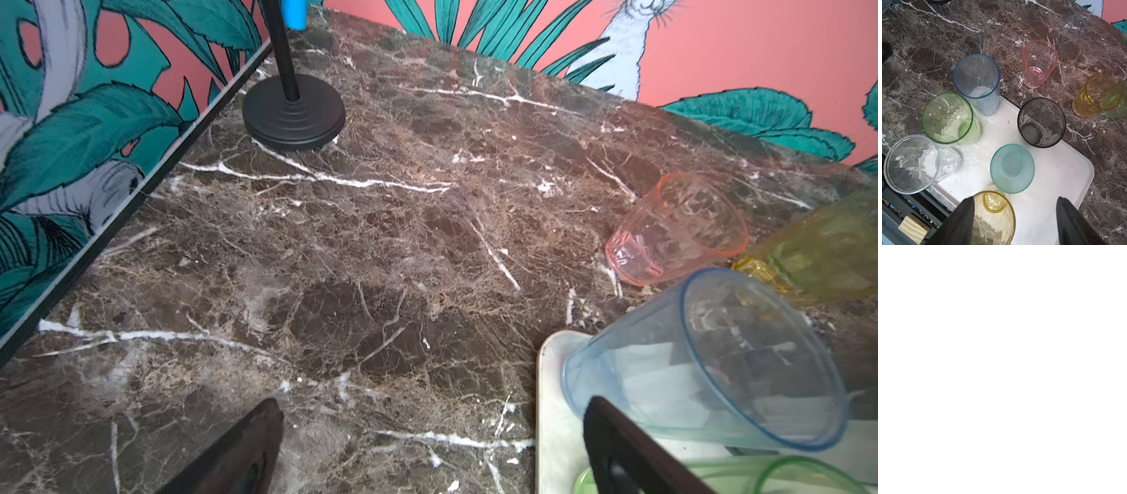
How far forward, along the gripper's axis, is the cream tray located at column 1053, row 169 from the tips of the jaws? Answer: Estimated 20.9 cm.
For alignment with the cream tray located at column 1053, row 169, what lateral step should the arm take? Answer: Maybe 10.5 cm to the right.
